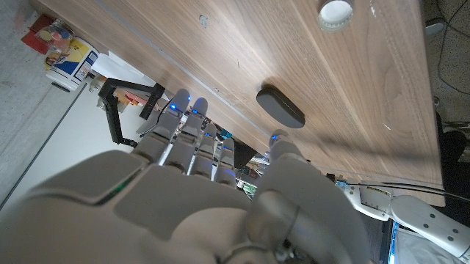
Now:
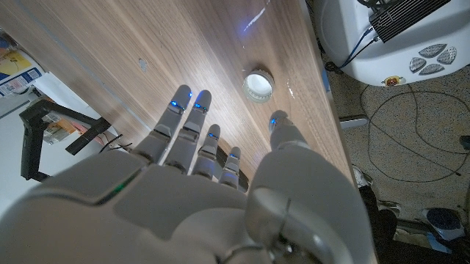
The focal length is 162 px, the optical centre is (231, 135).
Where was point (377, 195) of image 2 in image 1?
[444, 117]
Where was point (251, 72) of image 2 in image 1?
[327, 2]
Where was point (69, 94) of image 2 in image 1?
[123, 69]
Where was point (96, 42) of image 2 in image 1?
[156, 8]
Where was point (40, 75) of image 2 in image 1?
[96, 56]
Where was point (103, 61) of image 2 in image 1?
[162, 27]
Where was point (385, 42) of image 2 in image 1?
out of view
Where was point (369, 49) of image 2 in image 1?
out of view
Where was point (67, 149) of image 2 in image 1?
[140, 116]
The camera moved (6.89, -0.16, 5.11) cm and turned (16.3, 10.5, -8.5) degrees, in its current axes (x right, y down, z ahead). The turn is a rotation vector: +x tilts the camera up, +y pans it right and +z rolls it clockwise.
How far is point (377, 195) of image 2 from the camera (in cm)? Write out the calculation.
Same point in image 1: (444, 117)
Lens distortion: small, but non-square pixels can throw off triangulation
Estimated depth ≈ 145.5 cm
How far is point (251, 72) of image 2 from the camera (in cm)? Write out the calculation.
Same point in image 1: (327, 2)
Lens distortion: small, but non-square pixels can throw off triangulation
Estimated depth ≈ 19.6 cm
